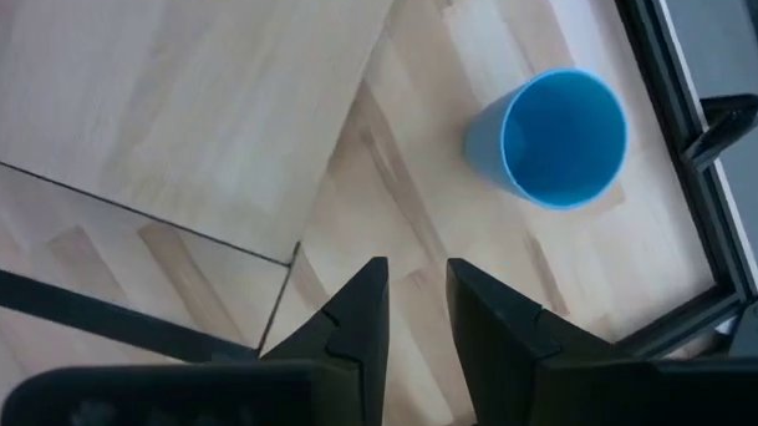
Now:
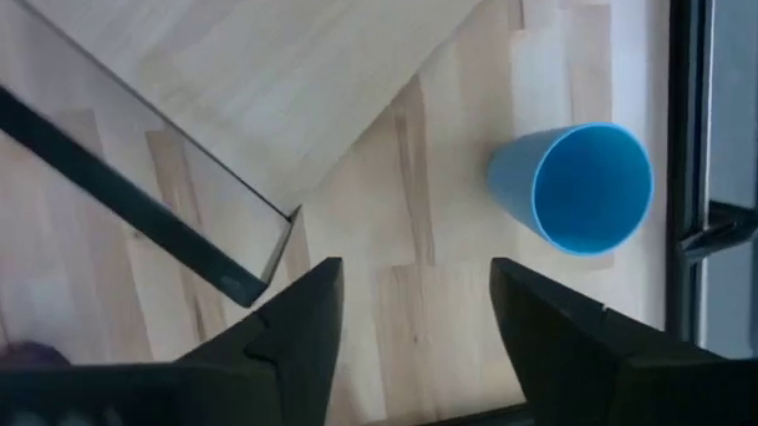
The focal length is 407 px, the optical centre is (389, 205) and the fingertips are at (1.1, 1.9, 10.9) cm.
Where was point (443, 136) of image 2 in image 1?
[411, 132]
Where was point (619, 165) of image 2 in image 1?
[584, 104]
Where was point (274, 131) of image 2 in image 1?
[247, 185]
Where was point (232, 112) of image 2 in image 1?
[202, 182]
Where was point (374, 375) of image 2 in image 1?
[425, 376]
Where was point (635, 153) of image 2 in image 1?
[595, 90]
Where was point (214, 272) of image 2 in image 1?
[202, 354]
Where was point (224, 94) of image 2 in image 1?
[190, 166]
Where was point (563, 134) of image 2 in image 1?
[514, 96]
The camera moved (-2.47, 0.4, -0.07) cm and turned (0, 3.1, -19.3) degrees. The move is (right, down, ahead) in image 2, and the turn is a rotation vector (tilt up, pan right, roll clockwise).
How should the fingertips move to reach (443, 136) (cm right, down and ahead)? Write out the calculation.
Same point in image 1: (411, 132)
Lens distortion: small
With the camera's turn undone = (411, 132) rotated by (0, -3.1, 19.3) degrees = (412, 140)
Shift in x = 412 - 443 = -31 px
Pixels from centre = 412 - 389 = 23 px
Depth = (focal length * move right - pixels from centre * move ahead) / shift = (407 * (-2.47) - 23 * (-0.07)) / (-31) = (-1005.29 - (-1.61)) / (-31) = -1003.68 / (-31) = 32.4 cm
Right of the camera = (x - centre x) * depth / focal length = (443 - 389) * 32.4 / 407 = 4.3 cm
Down from the camera = (y - centre y) * depth / focal length = (136 - 205) * 32.4 / 407 = -5.5 cm
From the fingertips = (right, down, depth) - fingertips = (4.3, -5.5, 32.4) - (1.1, 1.9, 10.9) = (3.2, -7.4, 21.5) cm
Between the fingers? no
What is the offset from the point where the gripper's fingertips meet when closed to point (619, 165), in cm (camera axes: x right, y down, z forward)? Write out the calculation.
Same point in image 1: (584, 104)
Lens distortion: small
With the camera's turn undone = (584, 104) rotated by (0, -3.1, 19.3) degrees = (580, 171)
Shift in x = 580 - 619 = -39 px
Pixels from centre = 580 - 389 = 191 px
Depth = (focal length * move right - pixels from centre * move ahead) / shift = (407 * (-2.47) - 191 * (-0.07)) / (-39) = (-1005.29 - (-13.37)) / (-39) = -991.92 / (-39) = 25.4 cm
Right of the camera ~ 14.5 cm
Down from the camera ~ -2.6 cm
From the fingertips = (right, down, depth) - fingertips = (14.5, -2.6, 25.4) - (1.1, 1.9, 10.9) = (13.4, -4.5, 14.5) cm
Between the fingers? no
